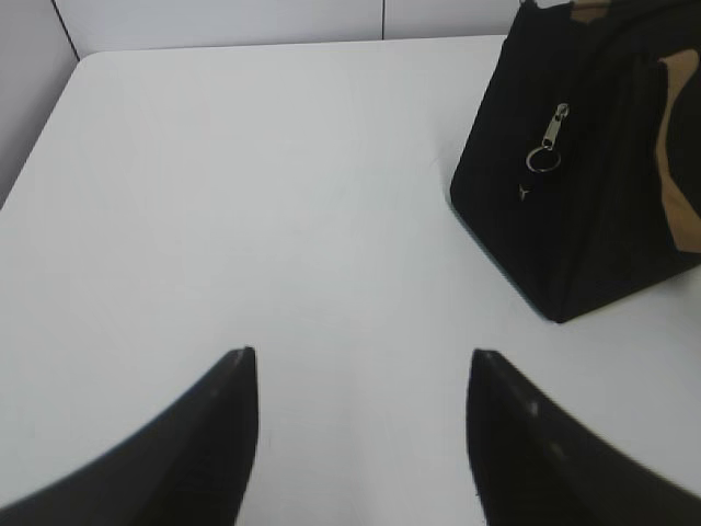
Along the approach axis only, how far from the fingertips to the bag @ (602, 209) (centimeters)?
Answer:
About 23.6 cm, forward only.
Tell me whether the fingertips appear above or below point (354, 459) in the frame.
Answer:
In the frame, the fingertips are above point (354, 459).
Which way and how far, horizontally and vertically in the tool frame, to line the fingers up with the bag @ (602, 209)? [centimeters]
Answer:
Shift 15.9 cm right and 3.2 cm down.
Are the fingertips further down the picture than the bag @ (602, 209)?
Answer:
Yes.
